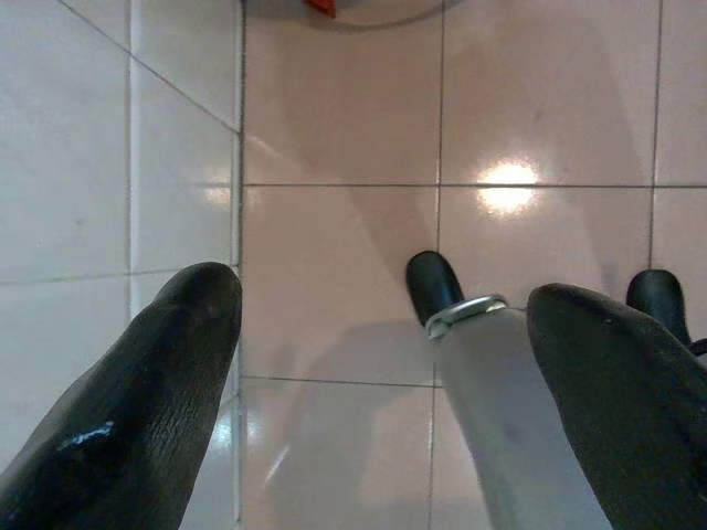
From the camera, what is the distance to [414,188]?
637 mm

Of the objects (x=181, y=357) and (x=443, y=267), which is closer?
(x=181, y=357)

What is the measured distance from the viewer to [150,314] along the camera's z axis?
2.96 inches

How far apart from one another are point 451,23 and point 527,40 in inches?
4.18

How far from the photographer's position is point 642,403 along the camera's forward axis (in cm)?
6.6

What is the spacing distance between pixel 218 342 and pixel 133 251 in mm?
360

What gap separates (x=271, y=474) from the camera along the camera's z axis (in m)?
0.689

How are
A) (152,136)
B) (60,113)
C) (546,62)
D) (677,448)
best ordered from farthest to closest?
(546,62), (152,136), (60,113), (677,448)

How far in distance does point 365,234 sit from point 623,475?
58.5 cm

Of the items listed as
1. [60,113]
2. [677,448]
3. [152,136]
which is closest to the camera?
[677,448]

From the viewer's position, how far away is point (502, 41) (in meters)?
0.614

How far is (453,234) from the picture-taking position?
63.6 cm

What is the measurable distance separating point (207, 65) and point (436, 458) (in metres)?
0.614

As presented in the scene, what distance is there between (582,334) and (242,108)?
651mm

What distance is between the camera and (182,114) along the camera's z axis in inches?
18.99

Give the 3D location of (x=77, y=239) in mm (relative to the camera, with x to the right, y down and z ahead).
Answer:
(-207, -18, 334)

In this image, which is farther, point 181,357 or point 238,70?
point 238,70

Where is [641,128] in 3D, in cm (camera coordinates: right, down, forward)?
(38.3, -18.1, 60.0)

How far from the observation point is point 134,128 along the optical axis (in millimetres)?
395

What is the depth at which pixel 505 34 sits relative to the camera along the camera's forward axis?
61.3 centimetres

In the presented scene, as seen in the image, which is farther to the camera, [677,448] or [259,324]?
[259,324]

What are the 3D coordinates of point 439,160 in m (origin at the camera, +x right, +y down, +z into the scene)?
(0.116, -0.144, 0.630)

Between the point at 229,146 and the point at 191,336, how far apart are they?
1.942ft
